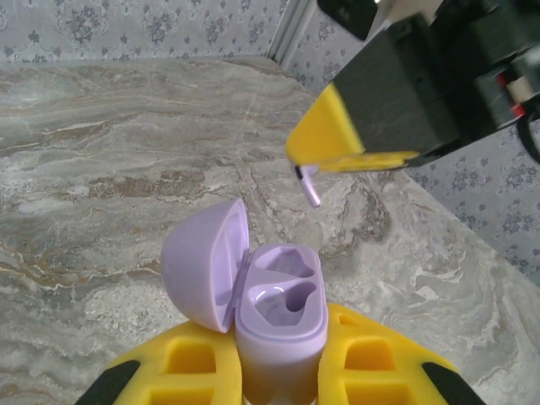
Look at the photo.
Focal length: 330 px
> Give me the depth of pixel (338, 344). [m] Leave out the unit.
0.067
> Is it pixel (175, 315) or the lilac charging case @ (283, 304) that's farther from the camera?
pixel (175, 315)
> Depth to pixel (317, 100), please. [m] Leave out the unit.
0.153
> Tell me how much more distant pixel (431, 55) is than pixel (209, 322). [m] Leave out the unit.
0.084
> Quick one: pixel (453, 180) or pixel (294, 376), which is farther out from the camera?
pixel (453, 180)
